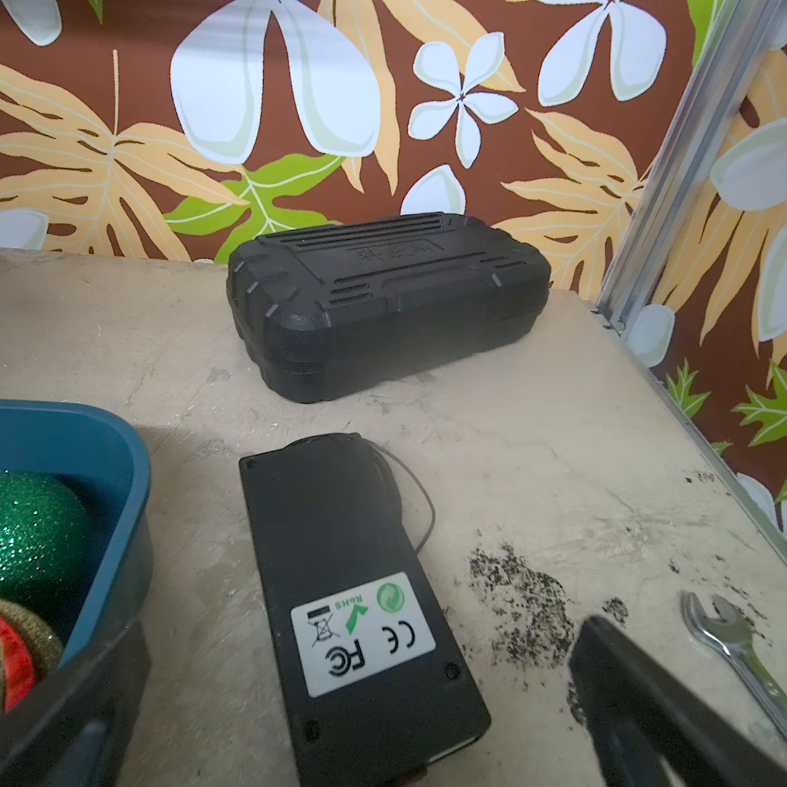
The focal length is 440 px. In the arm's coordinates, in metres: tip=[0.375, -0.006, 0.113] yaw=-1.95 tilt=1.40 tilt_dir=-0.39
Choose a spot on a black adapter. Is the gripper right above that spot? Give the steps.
Black adapter: at (344, 545)
Spot straight below the gripper: (341, 771)
Offset right in the image ≈ -0.002 m
Offset up in the image ≈ 0.075 m
Image right, in the arm's axes = (cos(yaw), sin(yaw)) = (cos(-1.95), sin(-1.95)) = (-0.370, -0.929)
Image up, in the arm's axes = (-sin(yaw), cos(yaw)) = (0.929, -0.370)
Move = offset right × image right + offset up × image up = -0.002 × (-0.370, -0.929) + 0.075 × (0.929, -0.370) = (0.070, -0.026) m
Target = tip + move = (0.375, -0.006) + (0.070, -0.026) = (0.445, -0.032) m
Length of the move = √(0.070² + (-0.026)²) = 0.075 m
Lined up (within 0.02 m)? 0.075 ≥ 0.02, so no
